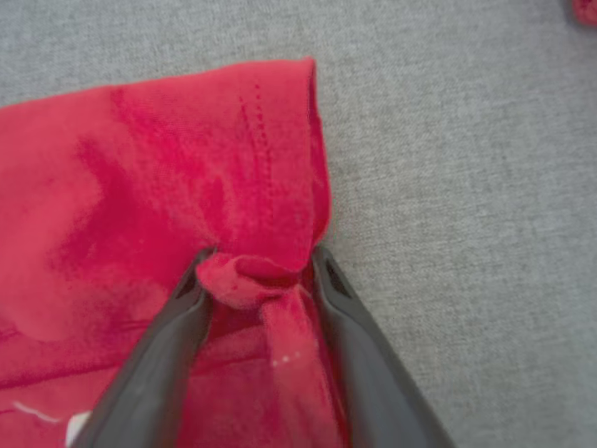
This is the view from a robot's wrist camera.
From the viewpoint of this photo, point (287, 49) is 4.3 inches away.
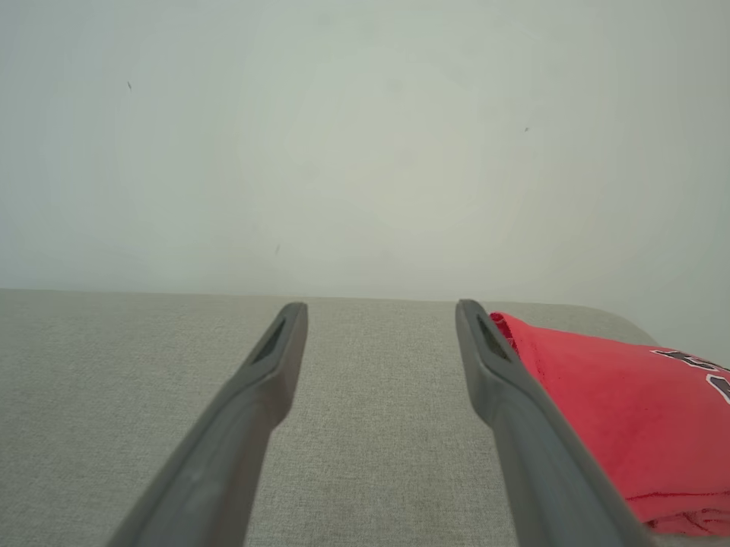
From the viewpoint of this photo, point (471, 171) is 22.6 inches away.
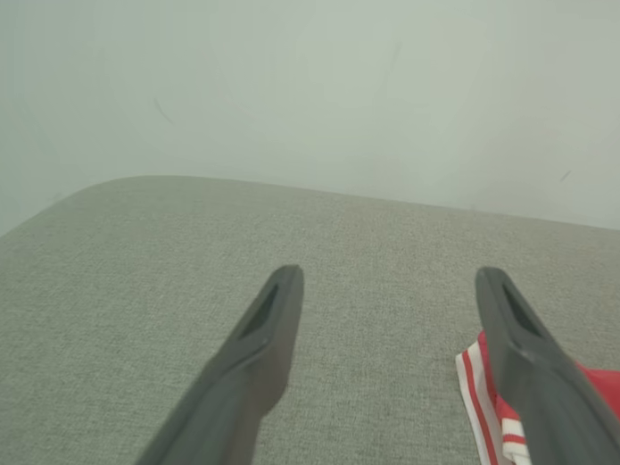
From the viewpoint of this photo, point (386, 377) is 9.0 inches away.
